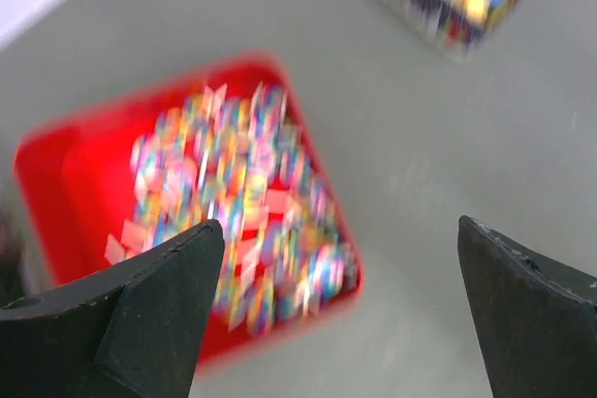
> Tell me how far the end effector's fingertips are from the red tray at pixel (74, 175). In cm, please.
25.9
